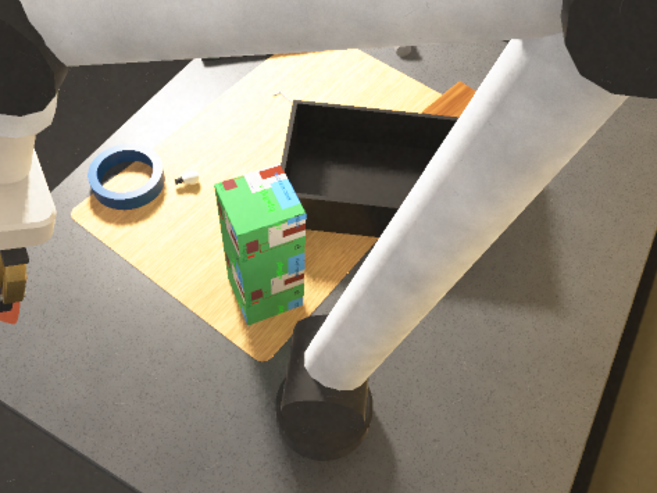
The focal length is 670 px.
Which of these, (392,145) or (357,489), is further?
(392,145)

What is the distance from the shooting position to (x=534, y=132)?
32.4 cm

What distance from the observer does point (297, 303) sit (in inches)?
32.61

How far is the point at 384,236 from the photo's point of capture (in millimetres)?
467

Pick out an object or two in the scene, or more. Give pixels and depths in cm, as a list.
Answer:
- box [263,242]: 68.7 cm

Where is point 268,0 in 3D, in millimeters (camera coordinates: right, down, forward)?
(-28, -114, 306)

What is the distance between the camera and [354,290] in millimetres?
514

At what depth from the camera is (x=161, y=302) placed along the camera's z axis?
834 mm

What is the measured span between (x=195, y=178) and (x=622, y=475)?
627 millimetres

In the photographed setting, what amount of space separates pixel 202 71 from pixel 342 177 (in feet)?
1.014

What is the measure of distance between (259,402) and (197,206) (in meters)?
0.292

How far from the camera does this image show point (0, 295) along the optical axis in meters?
0.489

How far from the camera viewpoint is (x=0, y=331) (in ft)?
2.637

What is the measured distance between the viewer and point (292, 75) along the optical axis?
1.069 m

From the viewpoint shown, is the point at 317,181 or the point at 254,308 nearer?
the point at 254,308

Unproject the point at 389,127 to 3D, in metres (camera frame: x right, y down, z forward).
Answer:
(0.088, -0.172, 0.958)

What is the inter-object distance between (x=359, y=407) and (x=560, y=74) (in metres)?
0.409

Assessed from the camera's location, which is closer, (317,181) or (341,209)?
(341,209)
